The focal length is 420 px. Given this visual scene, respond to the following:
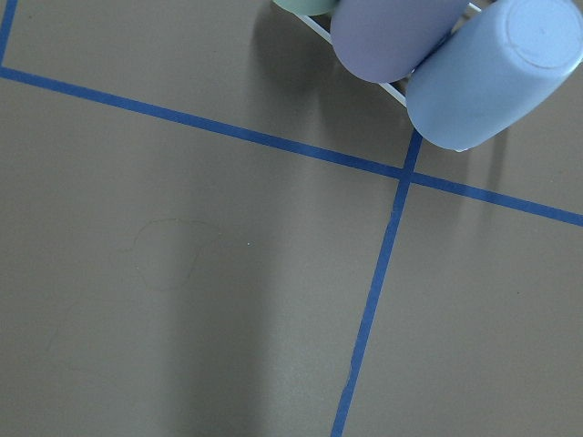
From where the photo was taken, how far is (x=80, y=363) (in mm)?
400

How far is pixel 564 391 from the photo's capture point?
38.6 cm

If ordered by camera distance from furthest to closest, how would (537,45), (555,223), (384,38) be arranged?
(555,223) → (384,38) → (537,45)

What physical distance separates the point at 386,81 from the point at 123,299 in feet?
1.001

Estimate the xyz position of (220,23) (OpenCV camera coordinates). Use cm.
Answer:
(-6.6, -18.0, 38.9)

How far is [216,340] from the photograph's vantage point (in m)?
0.396

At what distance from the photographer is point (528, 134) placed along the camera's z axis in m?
0.382

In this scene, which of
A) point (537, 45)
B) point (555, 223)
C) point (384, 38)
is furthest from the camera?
point (555, 223)

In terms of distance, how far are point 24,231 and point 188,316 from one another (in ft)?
0.578

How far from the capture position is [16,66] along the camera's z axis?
39.6 centimetres

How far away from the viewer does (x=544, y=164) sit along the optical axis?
1.252ft

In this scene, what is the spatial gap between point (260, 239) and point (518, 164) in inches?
9.71

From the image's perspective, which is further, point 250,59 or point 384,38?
point 250,59

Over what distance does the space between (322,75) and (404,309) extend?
0.230 metres

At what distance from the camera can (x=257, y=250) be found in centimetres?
39.2

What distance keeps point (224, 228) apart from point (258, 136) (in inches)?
3.59

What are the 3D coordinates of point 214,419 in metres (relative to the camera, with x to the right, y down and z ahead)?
(-0.073, 0.192, 0.398)

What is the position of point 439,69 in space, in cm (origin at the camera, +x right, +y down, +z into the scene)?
(9.7, -9.6, 27.4)

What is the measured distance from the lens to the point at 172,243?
395 mm

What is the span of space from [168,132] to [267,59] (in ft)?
0.373

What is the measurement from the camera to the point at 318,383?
1.291 feet

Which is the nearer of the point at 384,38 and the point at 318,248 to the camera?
the point at 384,38
